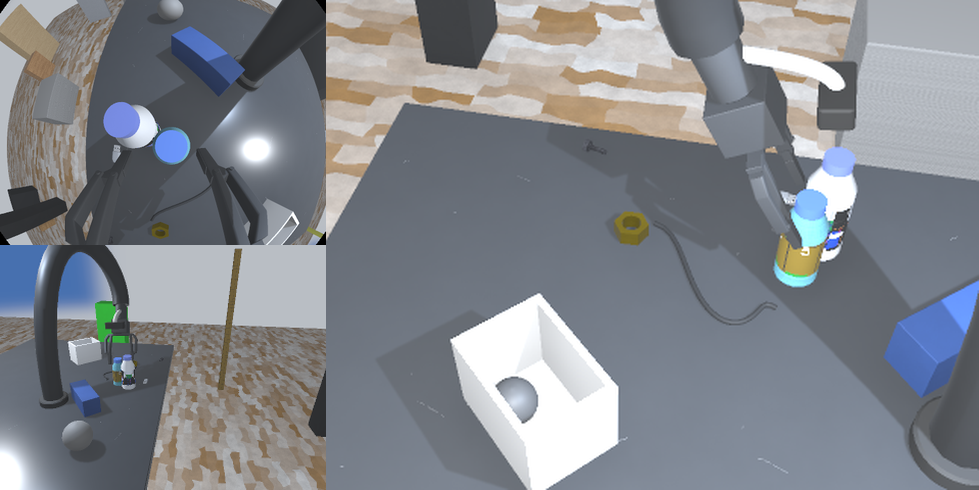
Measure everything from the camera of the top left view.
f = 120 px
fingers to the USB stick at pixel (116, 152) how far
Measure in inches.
I'd put it at 4.5 in.
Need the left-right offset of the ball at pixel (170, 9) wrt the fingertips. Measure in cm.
Around 1.8 cm to the right.
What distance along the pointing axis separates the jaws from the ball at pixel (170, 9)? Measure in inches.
It's 6.9 in.
